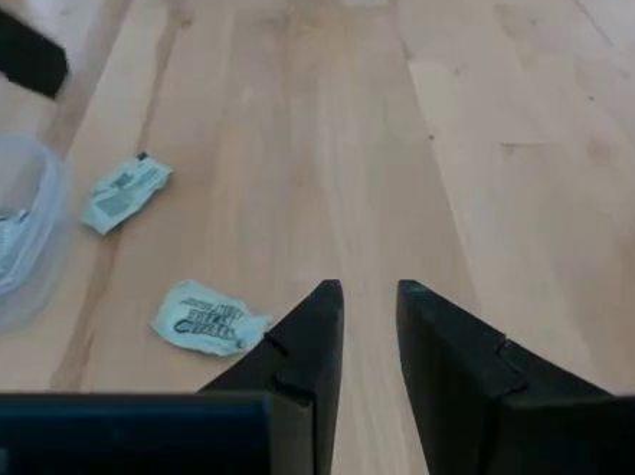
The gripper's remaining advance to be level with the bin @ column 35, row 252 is 5 inches.
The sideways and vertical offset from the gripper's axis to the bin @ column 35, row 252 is 6 inches left and 2 inches down.
